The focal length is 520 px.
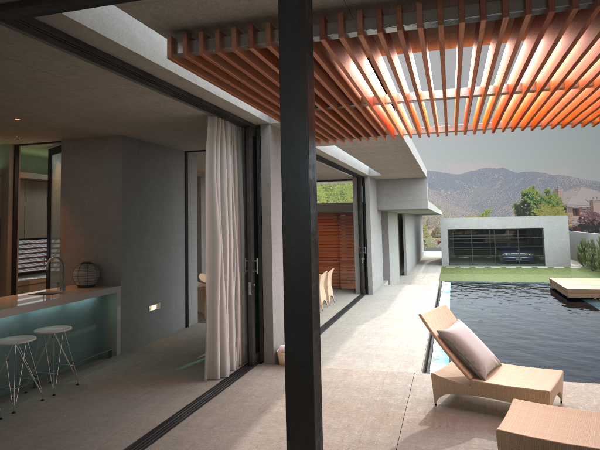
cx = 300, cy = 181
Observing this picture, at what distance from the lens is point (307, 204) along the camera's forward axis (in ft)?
7.07

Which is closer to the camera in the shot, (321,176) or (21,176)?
(21,176)

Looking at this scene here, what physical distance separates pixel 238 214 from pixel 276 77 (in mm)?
2829

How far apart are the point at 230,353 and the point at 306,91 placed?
15.0 feet

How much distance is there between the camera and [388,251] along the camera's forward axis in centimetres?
1825

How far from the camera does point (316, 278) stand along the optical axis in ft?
7.23

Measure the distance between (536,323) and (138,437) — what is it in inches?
325

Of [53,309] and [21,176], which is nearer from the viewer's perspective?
[53,309]

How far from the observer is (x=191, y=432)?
4293 millimetres

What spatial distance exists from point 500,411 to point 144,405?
3.28 metres

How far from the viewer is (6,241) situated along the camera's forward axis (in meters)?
7.56

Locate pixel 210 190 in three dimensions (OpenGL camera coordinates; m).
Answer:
(-1.01, -0.10, -5.86)

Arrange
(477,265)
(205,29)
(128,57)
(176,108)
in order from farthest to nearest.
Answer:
1. (477,265)
2. (176,108)
3. (128,57)
4. (205,29)

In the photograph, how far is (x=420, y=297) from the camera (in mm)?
13532

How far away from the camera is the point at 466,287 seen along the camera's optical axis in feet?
50.1

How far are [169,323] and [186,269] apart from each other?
0.95 meters

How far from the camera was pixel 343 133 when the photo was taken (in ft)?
20.8

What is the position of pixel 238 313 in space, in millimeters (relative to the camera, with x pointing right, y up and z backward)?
(-741, -1578, -6205)

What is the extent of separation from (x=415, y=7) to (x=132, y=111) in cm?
365

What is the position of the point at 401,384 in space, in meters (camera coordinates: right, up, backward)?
(1.06, -2.13, -5.43)

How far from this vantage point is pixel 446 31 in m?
3.47

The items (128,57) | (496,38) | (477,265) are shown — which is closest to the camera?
(496,38)

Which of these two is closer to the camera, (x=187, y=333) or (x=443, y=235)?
(x=187, y=333)
